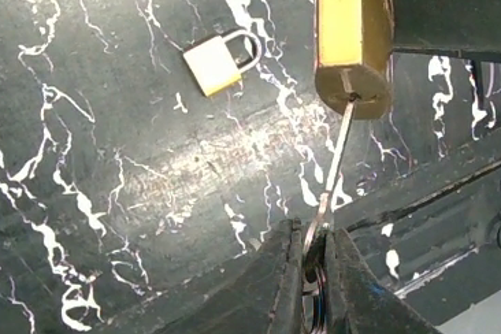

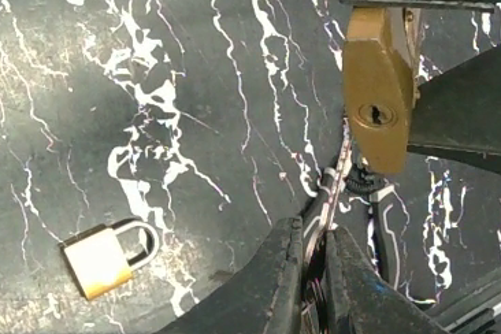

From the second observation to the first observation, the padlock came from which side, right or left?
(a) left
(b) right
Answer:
(a)
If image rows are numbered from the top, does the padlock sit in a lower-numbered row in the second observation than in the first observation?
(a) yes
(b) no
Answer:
(b)
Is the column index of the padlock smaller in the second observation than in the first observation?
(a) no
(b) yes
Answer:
(b)
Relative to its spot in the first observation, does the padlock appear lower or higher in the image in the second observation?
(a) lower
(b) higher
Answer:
(a)
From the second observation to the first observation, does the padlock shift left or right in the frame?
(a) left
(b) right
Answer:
(b)
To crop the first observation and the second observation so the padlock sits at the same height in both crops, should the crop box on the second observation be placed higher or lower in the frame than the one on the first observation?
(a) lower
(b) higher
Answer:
(a)
